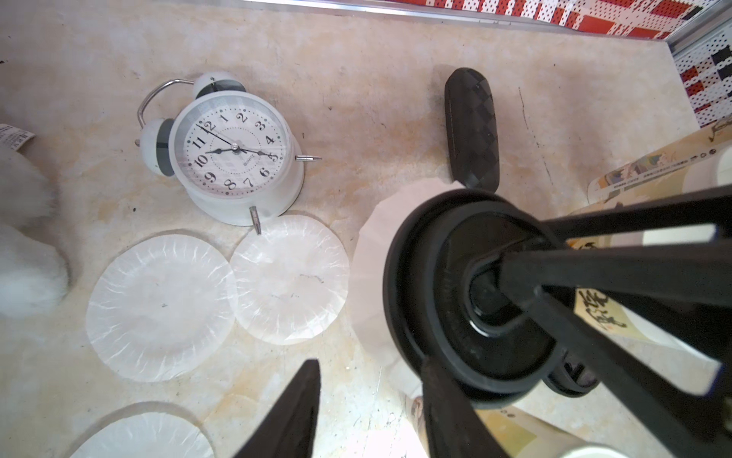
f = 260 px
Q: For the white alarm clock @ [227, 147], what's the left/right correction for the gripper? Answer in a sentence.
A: Taken left-right from the claw, the white alarm clock @ [227, 147] is located 13.1 centimeters to the left.
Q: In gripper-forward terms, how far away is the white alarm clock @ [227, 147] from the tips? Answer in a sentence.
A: The fingertips would come level with the white alarm clock @ [227, 147] after a forward move of 18.0 centimeters.
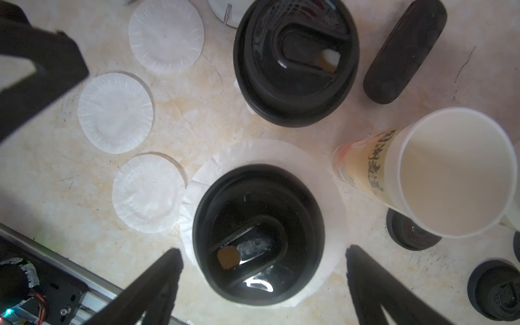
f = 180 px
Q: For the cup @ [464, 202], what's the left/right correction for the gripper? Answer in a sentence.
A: Taken left-right from the claw, the cup @ [464, 202] is located 16.3 centimeters to the right.
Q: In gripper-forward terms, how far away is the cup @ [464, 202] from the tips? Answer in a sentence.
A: The fingertips would come level with the cup @ [464, 202] after a forward move of 5.6 centimeters.
